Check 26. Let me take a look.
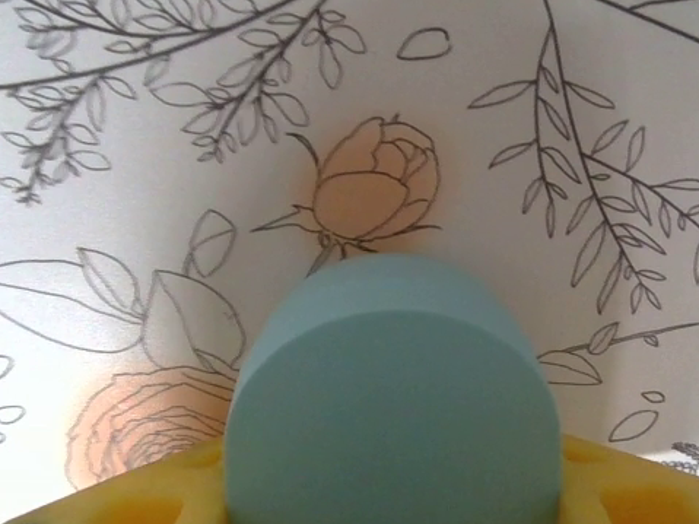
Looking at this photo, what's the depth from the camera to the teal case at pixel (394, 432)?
6.4 cm

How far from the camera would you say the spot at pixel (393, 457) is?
6.4 cm

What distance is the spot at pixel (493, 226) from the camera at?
8.1 cm

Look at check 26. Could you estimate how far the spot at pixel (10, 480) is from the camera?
9.8 cm

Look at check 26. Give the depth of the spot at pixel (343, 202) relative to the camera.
8.0 cm

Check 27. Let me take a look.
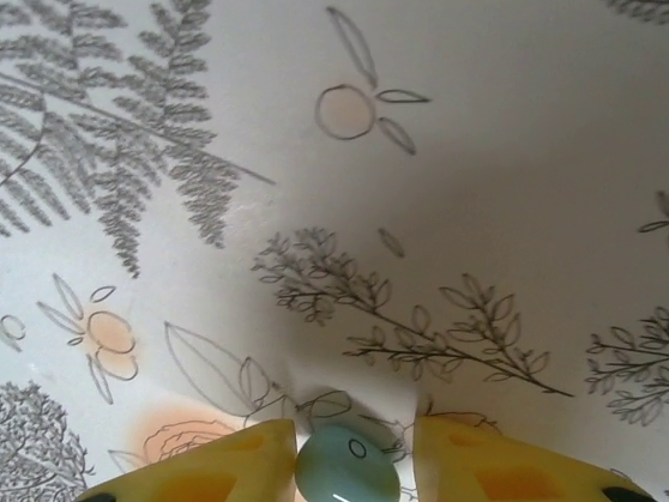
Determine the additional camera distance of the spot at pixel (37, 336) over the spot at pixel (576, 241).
3.4 cm

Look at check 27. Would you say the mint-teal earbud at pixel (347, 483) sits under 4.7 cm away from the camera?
no

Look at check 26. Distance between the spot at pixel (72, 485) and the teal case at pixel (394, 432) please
6.5 cm

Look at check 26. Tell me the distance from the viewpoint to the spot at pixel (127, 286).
8.5 cm

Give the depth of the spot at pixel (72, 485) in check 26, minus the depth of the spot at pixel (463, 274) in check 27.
2.3 cm

